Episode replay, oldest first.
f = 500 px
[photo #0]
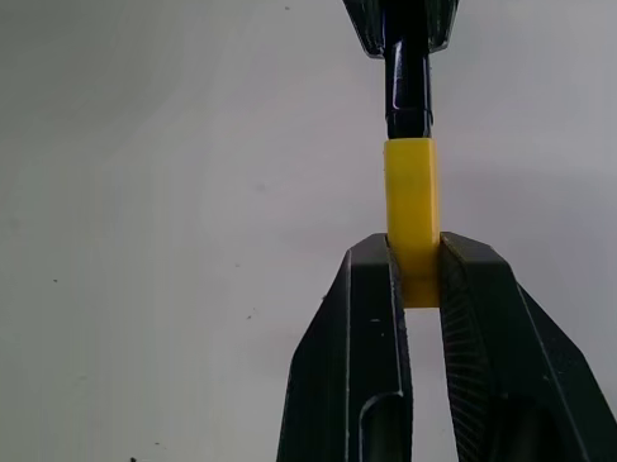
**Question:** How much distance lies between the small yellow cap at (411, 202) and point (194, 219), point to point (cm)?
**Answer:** 10.8

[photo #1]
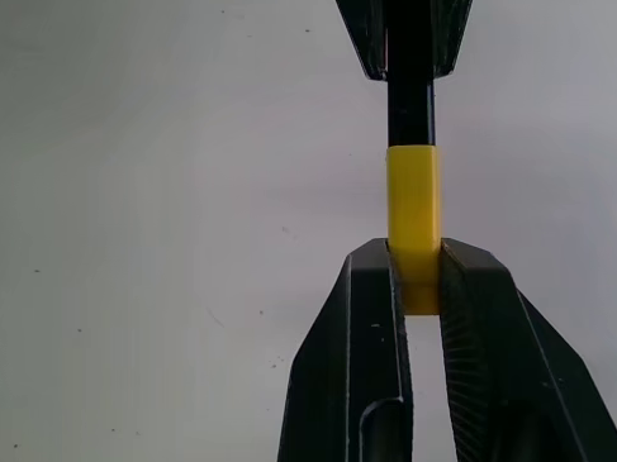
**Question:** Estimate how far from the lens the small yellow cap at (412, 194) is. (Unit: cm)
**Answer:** 9.3

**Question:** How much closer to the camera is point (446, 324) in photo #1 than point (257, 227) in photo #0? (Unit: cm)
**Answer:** 9.8

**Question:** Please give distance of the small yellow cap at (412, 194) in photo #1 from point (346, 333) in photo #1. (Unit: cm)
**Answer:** 3.6

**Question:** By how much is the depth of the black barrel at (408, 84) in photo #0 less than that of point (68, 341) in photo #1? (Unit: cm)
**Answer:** 6.8

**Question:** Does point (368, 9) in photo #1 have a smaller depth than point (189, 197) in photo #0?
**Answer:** yep

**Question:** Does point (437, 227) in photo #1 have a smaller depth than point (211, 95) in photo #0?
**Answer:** yep

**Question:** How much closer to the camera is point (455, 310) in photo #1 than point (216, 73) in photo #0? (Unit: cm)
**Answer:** 13.1

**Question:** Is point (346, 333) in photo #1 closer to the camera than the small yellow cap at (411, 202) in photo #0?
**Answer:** yep

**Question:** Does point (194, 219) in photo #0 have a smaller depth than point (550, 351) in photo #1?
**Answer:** nope

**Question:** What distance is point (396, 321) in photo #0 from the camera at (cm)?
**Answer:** 6.8

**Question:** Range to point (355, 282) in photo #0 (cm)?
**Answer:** 7.6

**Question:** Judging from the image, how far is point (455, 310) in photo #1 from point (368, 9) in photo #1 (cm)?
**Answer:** 5.5

